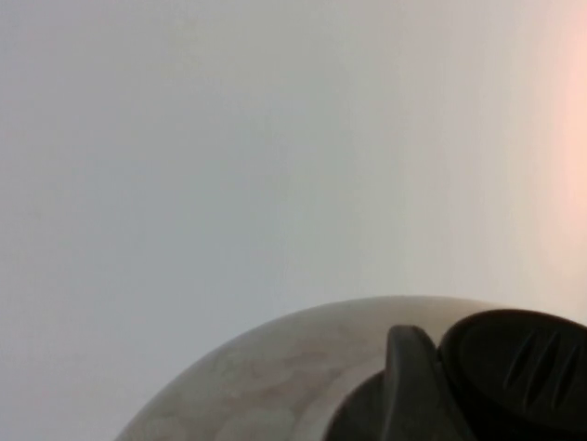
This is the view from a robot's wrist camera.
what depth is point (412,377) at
It's roughly 8.9cm from the lens.

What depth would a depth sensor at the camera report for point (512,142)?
About 45.5cm from the camera.

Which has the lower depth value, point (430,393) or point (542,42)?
That would be point (430,393).

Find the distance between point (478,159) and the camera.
Estimated at 44.3cm.

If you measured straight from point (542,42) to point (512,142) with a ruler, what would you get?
That's roughly 8.0cm.

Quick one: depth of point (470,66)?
I'd say 41.6cm.

